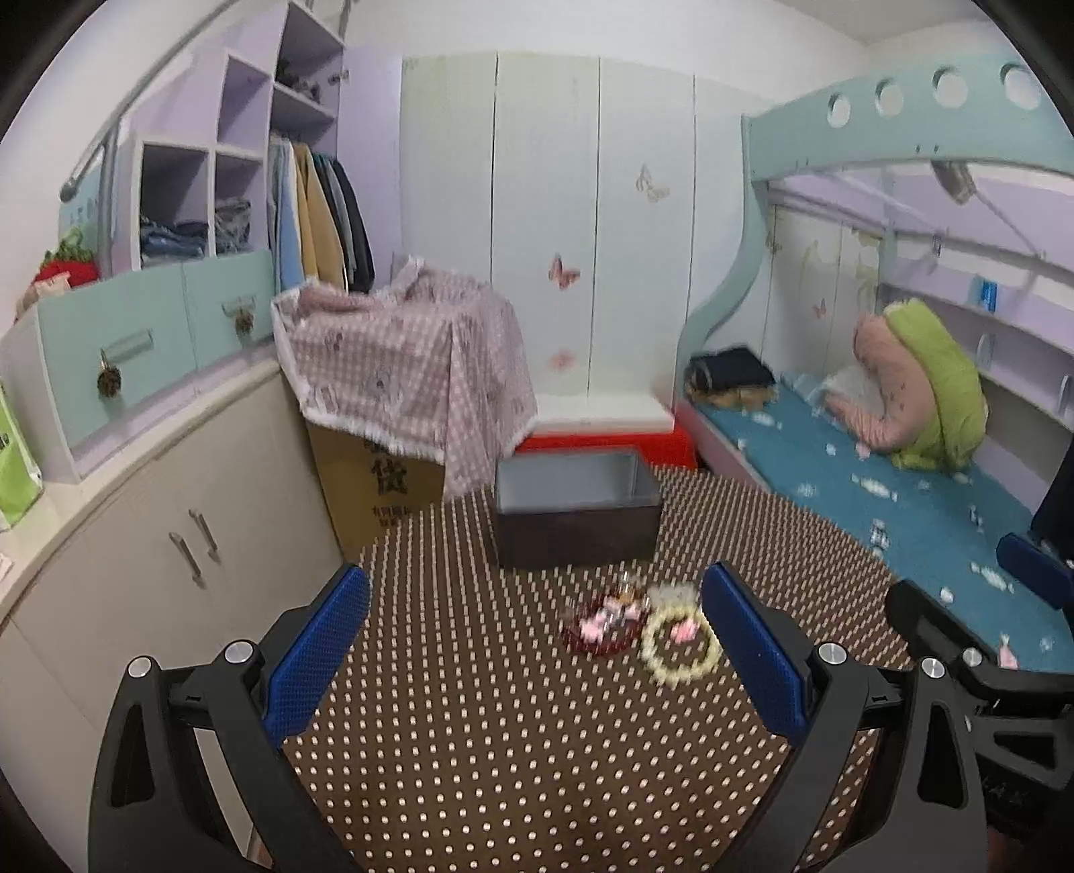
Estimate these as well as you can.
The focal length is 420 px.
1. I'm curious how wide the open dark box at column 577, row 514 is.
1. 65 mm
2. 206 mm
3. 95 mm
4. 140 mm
4
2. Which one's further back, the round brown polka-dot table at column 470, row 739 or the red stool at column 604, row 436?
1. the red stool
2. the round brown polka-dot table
1
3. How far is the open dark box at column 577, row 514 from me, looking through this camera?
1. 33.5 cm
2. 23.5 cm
1
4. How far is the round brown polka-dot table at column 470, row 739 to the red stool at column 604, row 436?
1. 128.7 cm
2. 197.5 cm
1
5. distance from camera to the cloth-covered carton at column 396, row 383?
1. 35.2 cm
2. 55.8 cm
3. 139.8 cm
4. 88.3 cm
4
